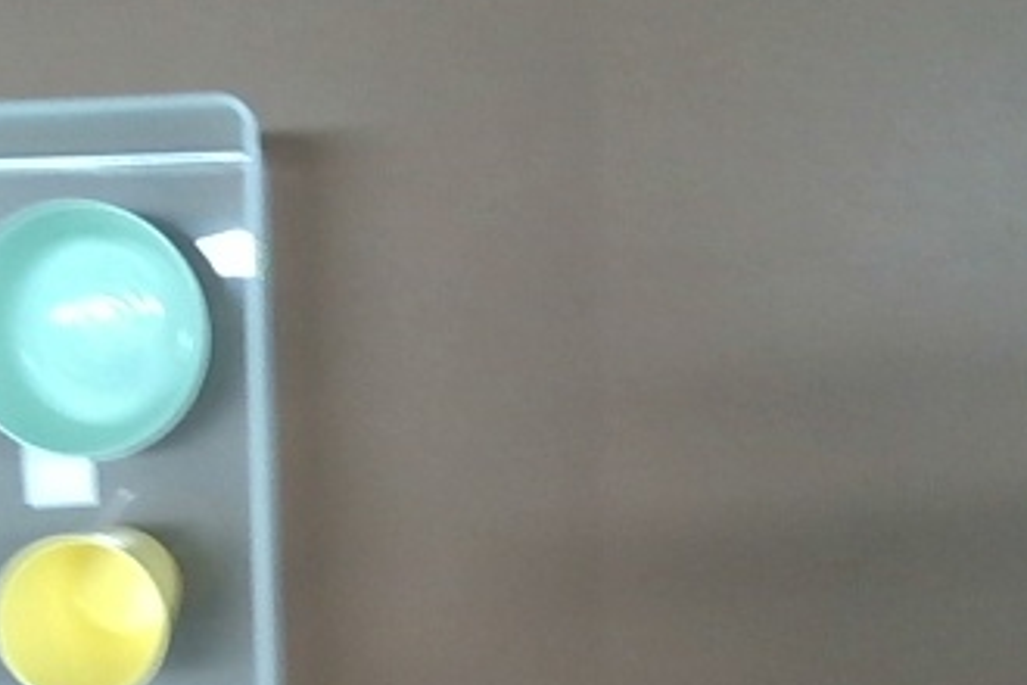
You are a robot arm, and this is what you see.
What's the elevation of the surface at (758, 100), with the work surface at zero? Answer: 0.0 cm
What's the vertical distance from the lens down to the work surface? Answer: 60.2 cm
